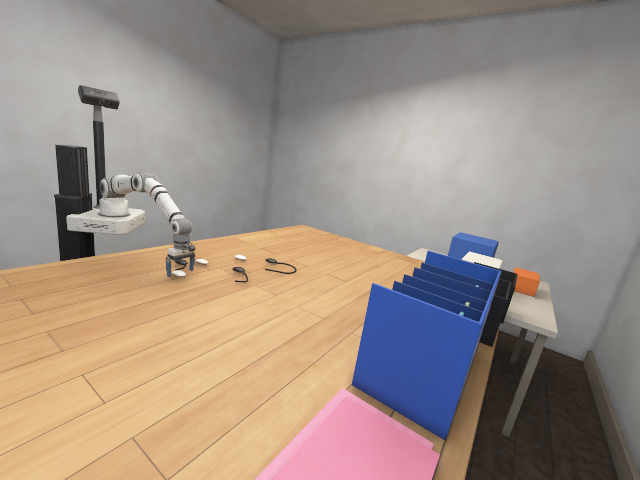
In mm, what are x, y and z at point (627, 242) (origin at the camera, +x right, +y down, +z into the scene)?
(2460, 20, 2410)

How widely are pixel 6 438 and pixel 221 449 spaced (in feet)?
1.438

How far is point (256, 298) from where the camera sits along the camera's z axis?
4.495ft

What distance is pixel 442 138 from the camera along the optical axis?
3.081 m

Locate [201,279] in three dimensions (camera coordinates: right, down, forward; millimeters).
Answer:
(-581, 194, 1478)

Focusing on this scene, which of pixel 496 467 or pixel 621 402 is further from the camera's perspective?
pixel 621 402

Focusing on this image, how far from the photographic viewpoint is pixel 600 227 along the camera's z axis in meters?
2.489

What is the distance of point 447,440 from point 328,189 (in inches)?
133.28

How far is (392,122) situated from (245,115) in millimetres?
1880

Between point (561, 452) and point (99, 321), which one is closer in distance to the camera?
point (99, 321)

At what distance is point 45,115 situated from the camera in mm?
2371

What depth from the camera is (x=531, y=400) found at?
2080 mm

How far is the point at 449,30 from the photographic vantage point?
2.916 metres

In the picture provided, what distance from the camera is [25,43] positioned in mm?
2185

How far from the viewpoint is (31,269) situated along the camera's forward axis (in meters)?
1.332

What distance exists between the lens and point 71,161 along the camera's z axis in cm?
165.4

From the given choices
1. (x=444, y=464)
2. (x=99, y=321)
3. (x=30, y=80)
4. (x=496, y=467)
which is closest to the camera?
(x=444, y=464)

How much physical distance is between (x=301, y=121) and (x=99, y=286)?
336.4cm

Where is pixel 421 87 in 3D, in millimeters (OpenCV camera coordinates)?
(1054, -1584, 3129)

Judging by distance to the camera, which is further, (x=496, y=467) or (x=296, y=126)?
(x=296, y=126)

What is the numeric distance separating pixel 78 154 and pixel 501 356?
3357 millimetres

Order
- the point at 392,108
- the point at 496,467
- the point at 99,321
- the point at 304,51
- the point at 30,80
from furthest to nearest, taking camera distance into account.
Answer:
1. the point at 304,51
2. the point at 392,108
3. the point at 30,80
4. the point at 496,467
5. the point at 99,321

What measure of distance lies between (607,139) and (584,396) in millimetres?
1985
